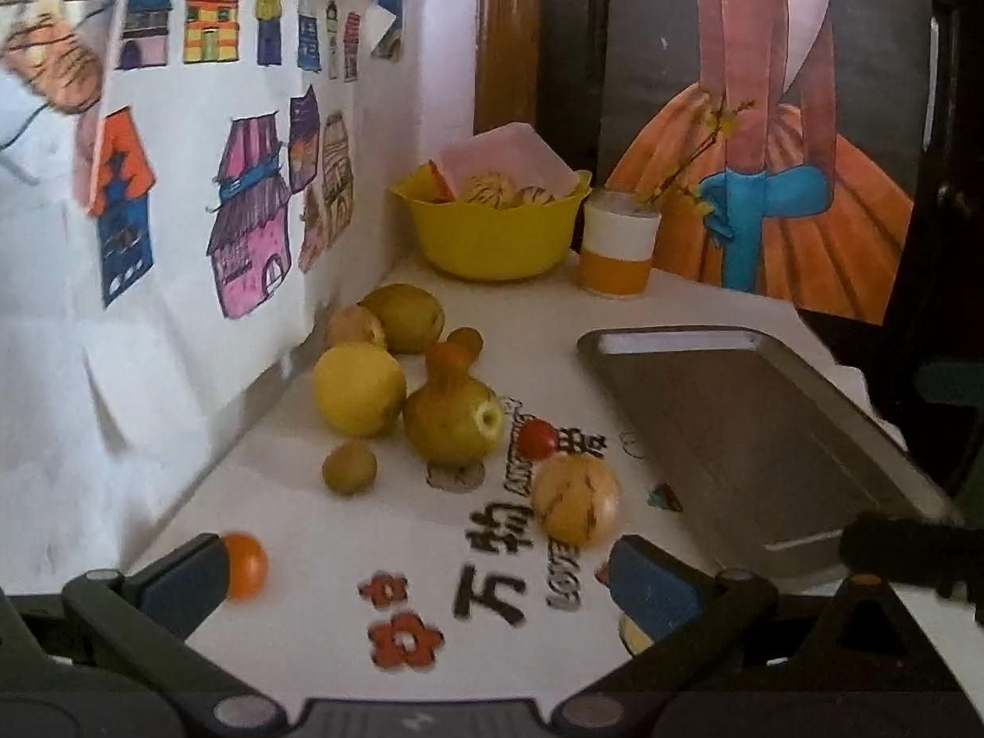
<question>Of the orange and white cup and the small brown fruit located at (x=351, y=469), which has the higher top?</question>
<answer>The orange and white cup</answer>
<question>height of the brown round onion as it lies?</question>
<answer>38 mm</answer>
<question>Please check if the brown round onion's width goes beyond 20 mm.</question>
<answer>Yep</answer>
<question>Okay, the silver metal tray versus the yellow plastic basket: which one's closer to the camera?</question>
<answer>The silver metal tray</answer>
